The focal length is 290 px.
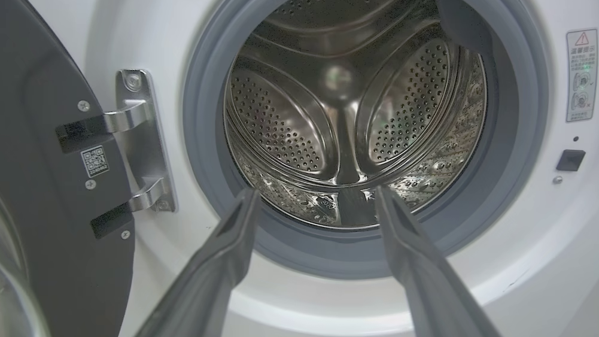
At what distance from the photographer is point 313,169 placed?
0.714m

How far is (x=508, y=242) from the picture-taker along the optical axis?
1.034 feet

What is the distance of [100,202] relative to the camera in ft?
0.776

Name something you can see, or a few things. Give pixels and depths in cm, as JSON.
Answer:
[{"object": "drum", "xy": [349, 102], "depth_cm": 63.4}]

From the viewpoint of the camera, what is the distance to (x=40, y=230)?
201 millimetres

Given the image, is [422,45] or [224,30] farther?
[422,45]

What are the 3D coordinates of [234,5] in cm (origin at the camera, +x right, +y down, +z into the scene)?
(-4.9, -12.3, 23.1)

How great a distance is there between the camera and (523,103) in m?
0.245

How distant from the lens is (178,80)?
26.1cm

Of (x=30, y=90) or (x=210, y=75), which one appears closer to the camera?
(x=30, y=90)

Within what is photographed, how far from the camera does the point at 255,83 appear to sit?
62.8 centimetres

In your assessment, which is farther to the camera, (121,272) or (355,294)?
(355,294)

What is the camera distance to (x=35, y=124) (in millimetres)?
189

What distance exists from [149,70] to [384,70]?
472 mm

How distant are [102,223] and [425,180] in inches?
21.95

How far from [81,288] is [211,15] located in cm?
23.2

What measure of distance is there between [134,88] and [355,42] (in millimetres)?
437

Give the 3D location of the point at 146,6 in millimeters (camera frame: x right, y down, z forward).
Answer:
(-117, -124, 237)
